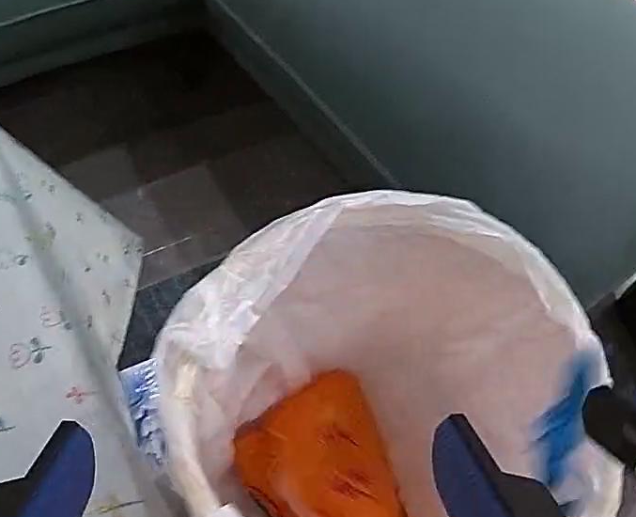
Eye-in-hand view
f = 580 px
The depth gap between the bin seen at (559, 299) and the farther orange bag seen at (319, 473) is 0.068 m.
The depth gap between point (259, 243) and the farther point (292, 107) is 0.473 m.
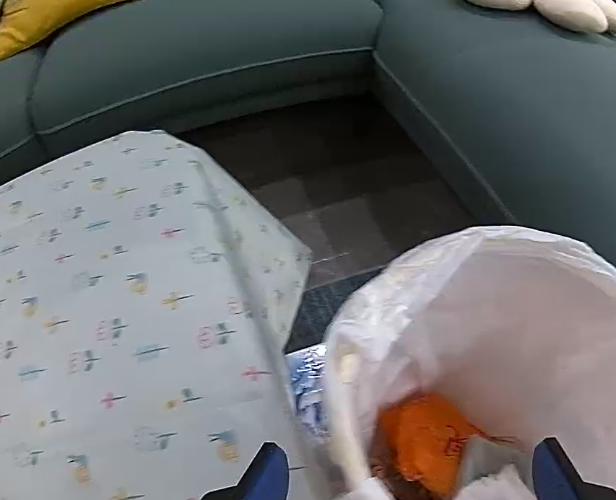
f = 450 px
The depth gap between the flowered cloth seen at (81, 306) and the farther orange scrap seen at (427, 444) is 0.080 m.
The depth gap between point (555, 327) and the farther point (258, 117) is 0.862 m.
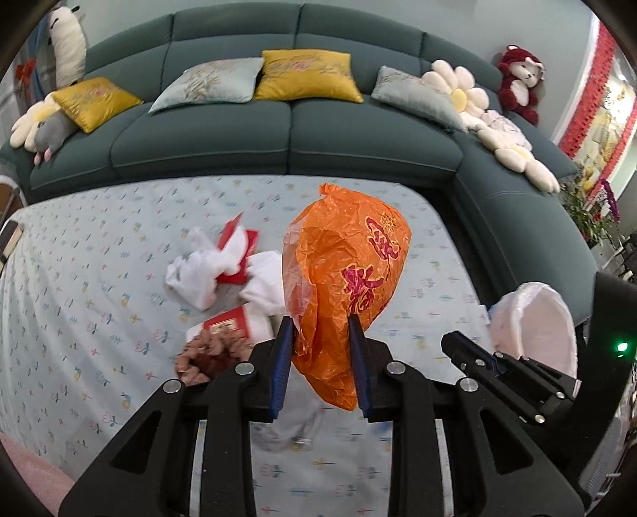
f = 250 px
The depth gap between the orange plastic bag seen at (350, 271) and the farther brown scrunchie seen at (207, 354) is 0.069 m.
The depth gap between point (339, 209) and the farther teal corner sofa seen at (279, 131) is 0.584 m.
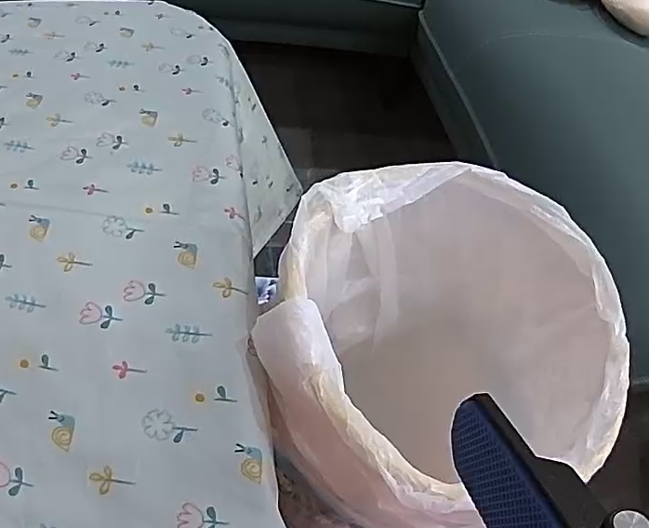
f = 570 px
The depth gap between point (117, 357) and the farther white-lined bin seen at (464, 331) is 0.206 m.
